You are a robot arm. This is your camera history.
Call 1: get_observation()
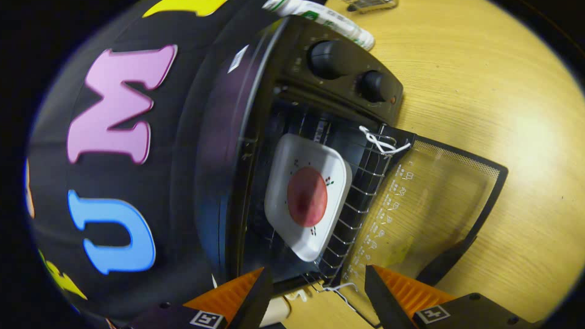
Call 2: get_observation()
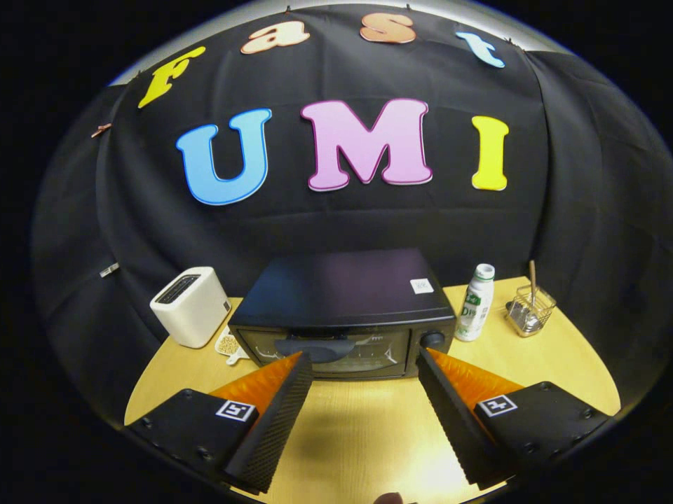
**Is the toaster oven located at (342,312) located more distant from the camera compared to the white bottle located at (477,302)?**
no

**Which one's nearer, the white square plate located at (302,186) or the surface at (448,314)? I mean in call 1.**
surface at (448,314)

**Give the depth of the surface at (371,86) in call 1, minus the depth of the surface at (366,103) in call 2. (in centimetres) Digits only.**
-39.0

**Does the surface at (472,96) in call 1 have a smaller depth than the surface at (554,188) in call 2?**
yes

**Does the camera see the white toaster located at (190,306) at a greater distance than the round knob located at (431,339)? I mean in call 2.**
yes

